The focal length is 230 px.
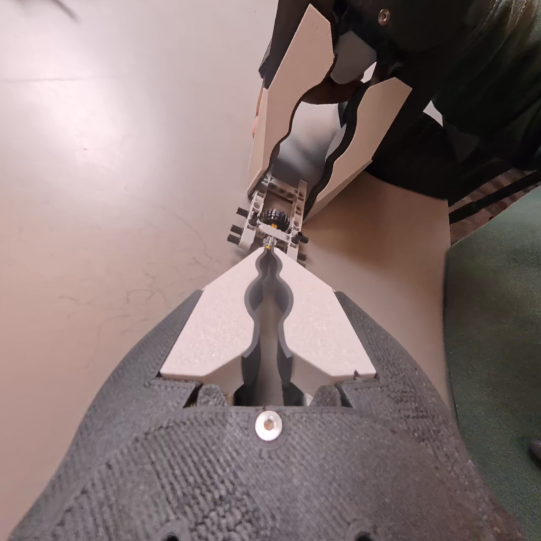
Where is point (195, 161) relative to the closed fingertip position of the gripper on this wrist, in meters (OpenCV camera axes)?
(-0.055, -0.066, 0.015)

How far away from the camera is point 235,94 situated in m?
0.205

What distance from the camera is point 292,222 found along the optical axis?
169 millimetres

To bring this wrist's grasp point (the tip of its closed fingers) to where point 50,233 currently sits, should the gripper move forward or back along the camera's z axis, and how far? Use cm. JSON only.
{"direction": "back", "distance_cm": 3.3}

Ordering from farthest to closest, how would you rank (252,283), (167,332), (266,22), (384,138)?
(266,22) → (384,138) → (252,283) → (167,332)

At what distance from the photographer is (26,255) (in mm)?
113

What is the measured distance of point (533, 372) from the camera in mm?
150

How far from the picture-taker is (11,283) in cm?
10.8

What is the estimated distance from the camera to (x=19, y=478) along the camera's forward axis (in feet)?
0.297

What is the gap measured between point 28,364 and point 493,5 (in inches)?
14.42

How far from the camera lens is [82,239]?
124mm

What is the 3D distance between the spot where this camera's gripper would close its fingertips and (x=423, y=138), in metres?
0.268

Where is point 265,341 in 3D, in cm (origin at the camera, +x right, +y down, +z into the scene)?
(-0.3, 4.6, 14.7)

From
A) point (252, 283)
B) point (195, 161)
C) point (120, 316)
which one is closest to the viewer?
point (252, 283)

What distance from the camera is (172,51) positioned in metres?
0.192

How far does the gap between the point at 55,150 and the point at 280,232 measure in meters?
0.143

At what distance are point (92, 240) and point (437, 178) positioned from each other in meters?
0.342

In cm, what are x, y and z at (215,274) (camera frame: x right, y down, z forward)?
(-3.6, 0.2, 14.8)

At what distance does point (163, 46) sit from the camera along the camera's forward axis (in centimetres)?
19.0

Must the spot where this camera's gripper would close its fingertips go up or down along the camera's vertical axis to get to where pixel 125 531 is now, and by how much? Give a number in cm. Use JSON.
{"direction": "down", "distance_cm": 5.7}

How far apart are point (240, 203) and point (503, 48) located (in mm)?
258

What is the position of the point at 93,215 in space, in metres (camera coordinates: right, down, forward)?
(-0.102, -0.032, 0.130)

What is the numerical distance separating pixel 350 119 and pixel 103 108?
0.165 metres

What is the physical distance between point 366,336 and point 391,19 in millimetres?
157

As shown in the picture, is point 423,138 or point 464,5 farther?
point 423,138

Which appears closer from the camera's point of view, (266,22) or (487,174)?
(266,22)

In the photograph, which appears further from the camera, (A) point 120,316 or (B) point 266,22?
(B) point 266,22
